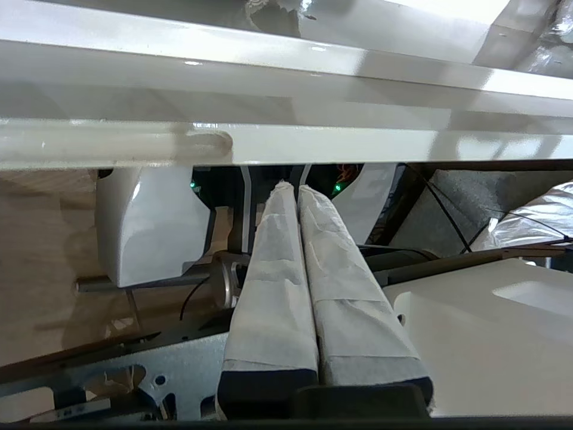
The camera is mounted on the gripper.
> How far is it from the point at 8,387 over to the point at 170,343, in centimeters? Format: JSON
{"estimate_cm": 9.4}
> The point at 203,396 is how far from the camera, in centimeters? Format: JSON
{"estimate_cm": 26.3}
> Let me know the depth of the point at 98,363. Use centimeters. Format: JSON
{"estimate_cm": 23.3}
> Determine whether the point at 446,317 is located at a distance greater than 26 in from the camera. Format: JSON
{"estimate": false}
